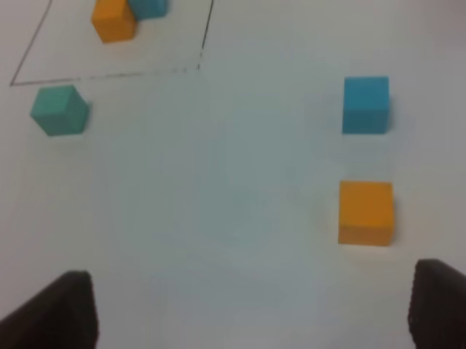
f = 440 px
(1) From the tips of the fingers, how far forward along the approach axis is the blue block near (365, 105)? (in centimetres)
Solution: Counting only the direction the gripper points, the blue block near (365, 105) is ahead of the jaw tips by 29.0 cm.
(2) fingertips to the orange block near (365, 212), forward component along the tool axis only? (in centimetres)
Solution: Ignoring sideways offset, the orange block near (365, 212) is ahead of the fingertips along the gripper's pointing direction by 20.3 cm.
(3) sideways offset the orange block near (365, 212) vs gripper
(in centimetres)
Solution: Relative to the jaws, the side-to-side position of the orange block near (365, 212) is 10.5 cm right.
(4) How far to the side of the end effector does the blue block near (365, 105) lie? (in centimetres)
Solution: Measured sideways from the fingers, the position of the blue block near (365, 105) is 12.4 cm right.
